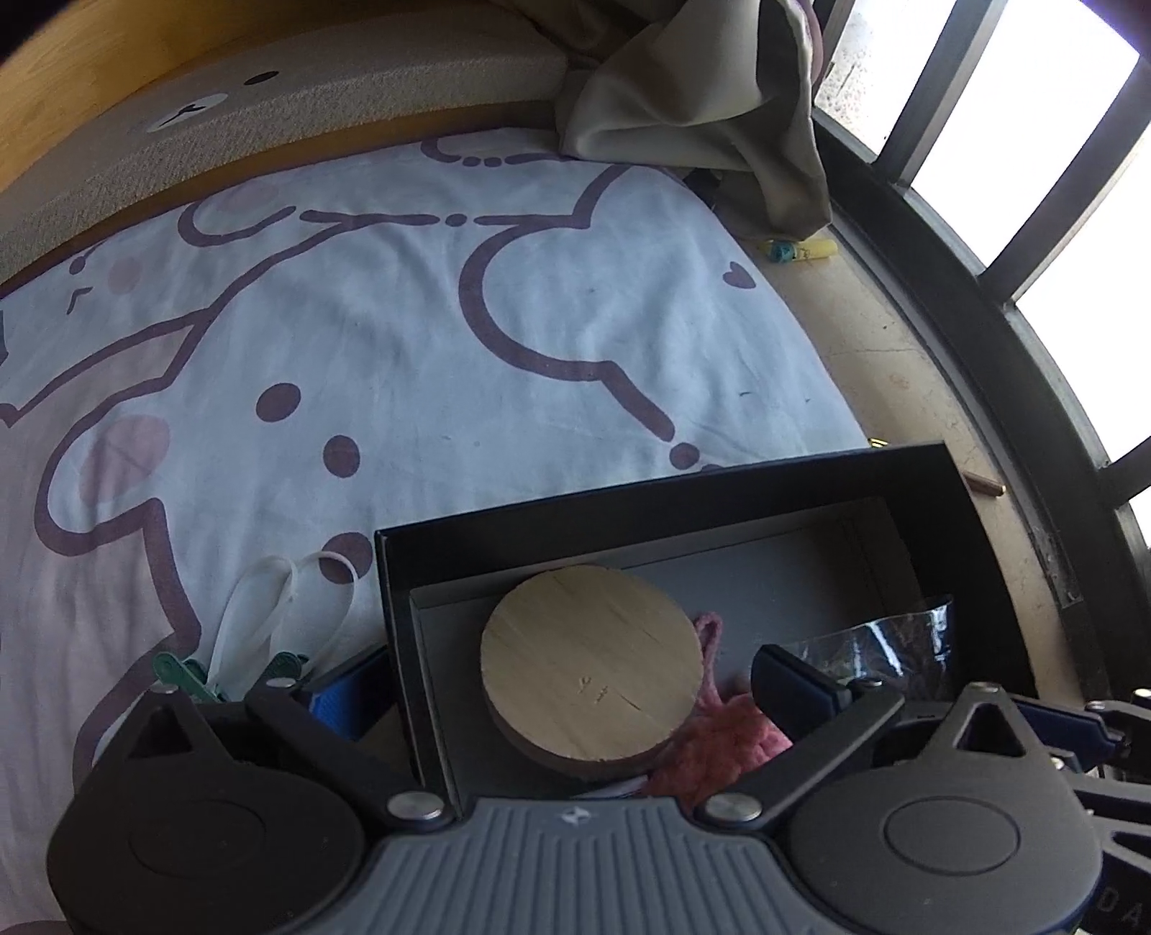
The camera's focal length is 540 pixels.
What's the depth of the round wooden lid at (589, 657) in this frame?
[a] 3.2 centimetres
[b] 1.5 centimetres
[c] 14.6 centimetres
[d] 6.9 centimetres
c

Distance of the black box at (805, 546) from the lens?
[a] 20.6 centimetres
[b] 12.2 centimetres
a

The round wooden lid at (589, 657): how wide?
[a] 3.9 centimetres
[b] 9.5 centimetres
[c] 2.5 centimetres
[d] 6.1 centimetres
d

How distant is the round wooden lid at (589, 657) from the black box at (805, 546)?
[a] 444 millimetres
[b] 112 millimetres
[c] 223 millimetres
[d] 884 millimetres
b

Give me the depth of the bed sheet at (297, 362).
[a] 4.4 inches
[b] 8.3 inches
b

